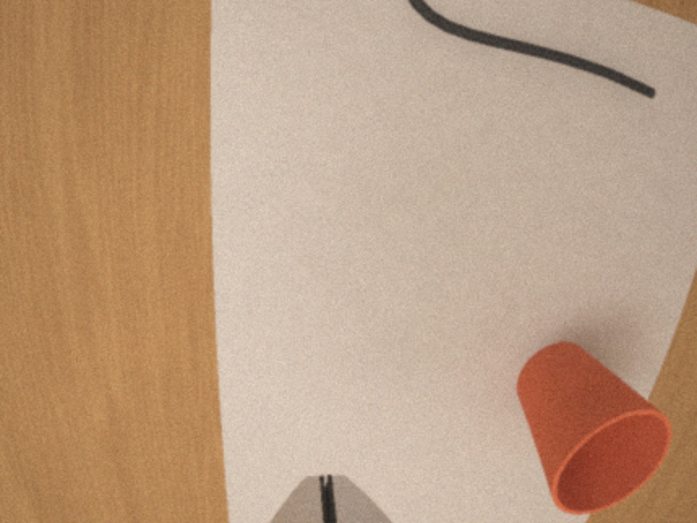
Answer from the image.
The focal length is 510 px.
Along the viewing direction, how far away is the spot at x=545, y=131 (centimeters)? A rough figure will do. Return JSON. -> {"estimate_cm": 26}
Check whether the spot at x=584, y=306 lies at a greater depth than the cup at x=572, y=413. Return JSON. -> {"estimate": true}
i need the depth for the spot at x=534, y=310
Answer in centimeters. A rough figure will do. Return JSON. -> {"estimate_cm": 30}
In the actual world, the cup at x=572, y=413 is how far from the spot at x=425, y=324 (centimeters)? A rough figure will do. Return JSON. -> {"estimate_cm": 10}
